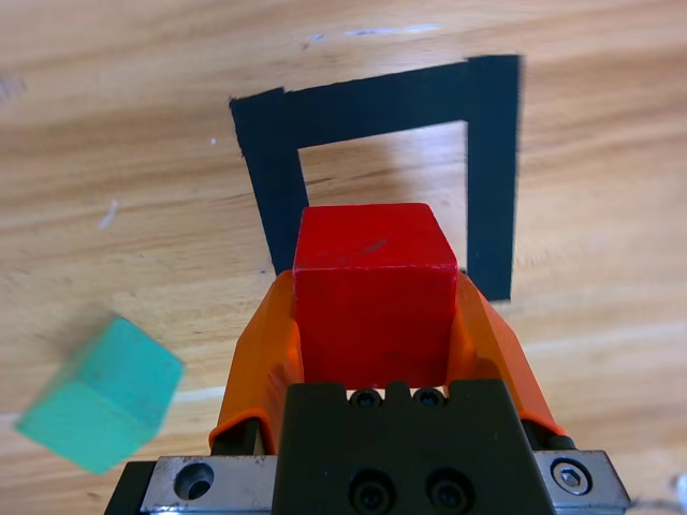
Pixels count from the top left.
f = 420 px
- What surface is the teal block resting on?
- A wooden surface
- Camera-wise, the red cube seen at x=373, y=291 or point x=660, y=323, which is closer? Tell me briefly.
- The red cube seen at x=373, y=291 is nearer the lens.
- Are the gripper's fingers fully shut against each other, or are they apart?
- Apart, partly open
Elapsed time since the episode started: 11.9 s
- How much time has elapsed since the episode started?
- 11.9 seconds have elapsed since the episode started.
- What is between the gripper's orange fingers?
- A red cube
